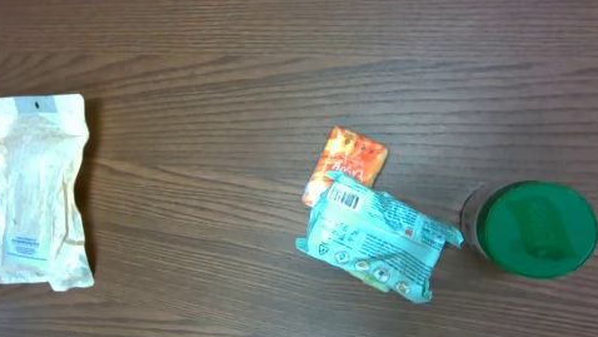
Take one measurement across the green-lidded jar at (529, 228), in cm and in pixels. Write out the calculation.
Real size ~ 6.4 cm
Opposite edges: (529, 182), (529, 276)
Size in pixels = 276 - 182 = 94 px
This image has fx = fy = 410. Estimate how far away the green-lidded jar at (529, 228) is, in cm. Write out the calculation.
Distance = focal length * real size / size in pixels = 410 * 6.4 / 94 = 27.9 cm
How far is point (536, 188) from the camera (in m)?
0.269
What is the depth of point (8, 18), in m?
0.506
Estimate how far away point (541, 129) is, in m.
0.337
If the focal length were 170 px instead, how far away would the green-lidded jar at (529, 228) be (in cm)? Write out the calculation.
Distance = focal length * real size / size in pixels = 170 * 6.4 / 94 = 11.6 cm
